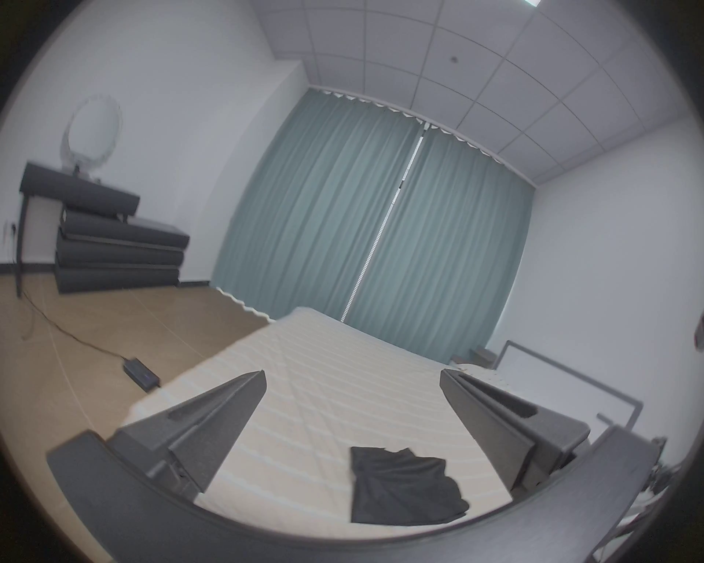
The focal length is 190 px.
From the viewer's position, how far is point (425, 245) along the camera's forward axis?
1881mm

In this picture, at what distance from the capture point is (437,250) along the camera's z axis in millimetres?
1876

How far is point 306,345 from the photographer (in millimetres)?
943

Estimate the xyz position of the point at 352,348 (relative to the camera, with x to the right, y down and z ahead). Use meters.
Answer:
(0.011, 0.424, 1.177)

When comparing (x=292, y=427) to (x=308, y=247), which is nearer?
(x=292, y=427)

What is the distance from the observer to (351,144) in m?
1.877

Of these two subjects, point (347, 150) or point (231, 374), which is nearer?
point (231, 374)

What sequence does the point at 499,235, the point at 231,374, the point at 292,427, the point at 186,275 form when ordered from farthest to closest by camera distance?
the point at 499,235, the point at 186,275, the point at 231,374, the point at 292,427

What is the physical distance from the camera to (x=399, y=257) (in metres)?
1.903

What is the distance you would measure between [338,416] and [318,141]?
250.0cm

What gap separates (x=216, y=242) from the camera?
187.8 centimetres

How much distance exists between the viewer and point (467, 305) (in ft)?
6.174

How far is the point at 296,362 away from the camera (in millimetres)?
744

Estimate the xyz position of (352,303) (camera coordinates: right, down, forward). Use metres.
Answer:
(0.014, 0.221, 1.946)

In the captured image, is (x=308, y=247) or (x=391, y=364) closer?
(x=391, y=364)

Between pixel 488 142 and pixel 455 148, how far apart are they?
428mm

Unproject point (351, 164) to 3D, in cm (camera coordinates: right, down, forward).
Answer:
(1.1, -128.3, 188.7)

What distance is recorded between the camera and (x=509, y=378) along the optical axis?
4.312ft

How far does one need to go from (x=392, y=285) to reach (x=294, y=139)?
2.077 meters

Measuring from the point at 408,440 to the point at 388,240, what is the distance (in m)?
1.697

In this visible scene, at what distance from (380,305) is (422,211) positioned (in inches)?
42.75

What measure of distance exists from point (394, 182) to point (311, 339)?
175.1 cm

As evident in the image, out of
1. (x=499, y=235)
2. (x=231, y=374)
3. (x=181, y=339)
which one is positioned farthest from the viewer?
(x=499, y=235)
